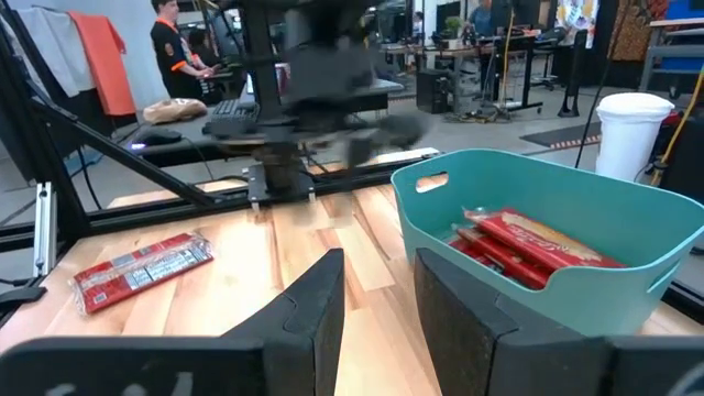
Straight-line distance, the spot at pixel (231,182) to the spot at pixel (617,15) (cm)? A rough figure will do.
450cm.
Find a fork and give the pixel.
Not in frame.
